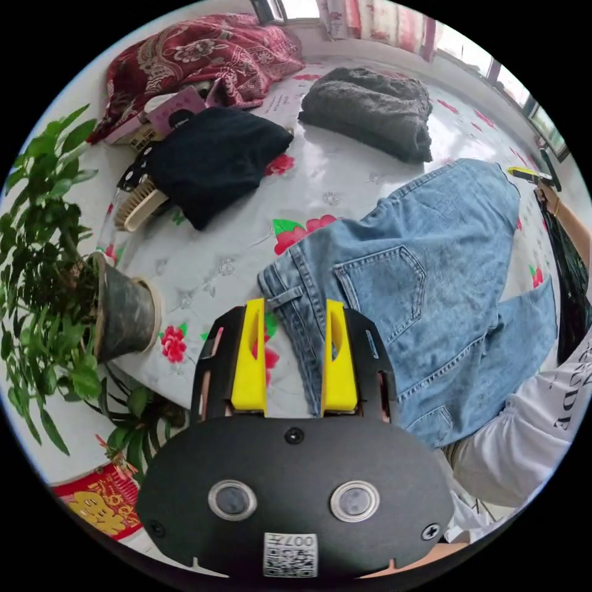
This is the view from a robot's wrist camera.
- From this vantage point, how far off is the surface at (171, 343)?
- Measured from the camera, the surface at (171, 343) is 0.317 m away.
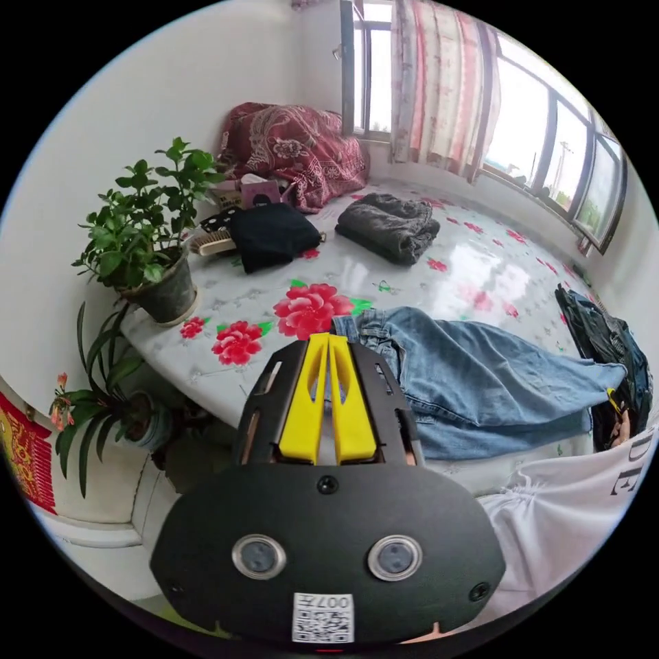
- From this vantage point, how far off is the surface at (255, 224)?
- Measured from the camera, the surface at (255, 224) is 0.618 m away.
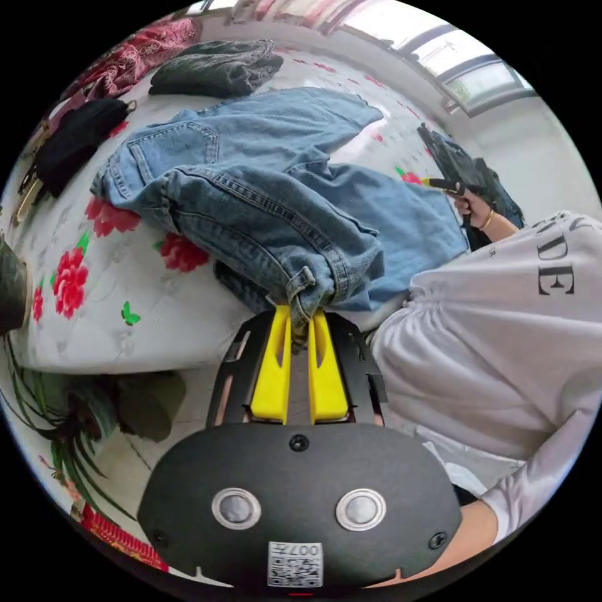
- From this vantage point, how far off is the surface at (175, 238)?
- Measured from the camera, the surface at (175, 238) is 0.214 m away.
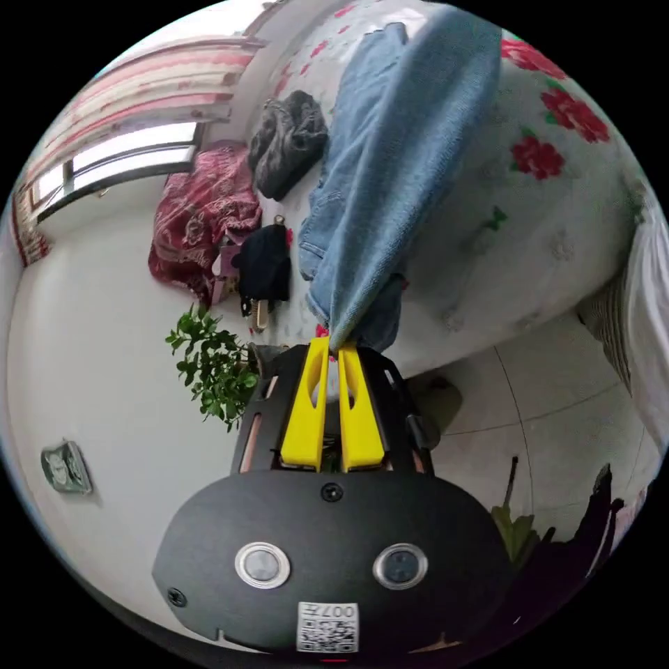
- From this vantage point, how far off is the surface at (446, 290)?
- Measured from the camera, the surface at (446, 290) is 0.267 m away.
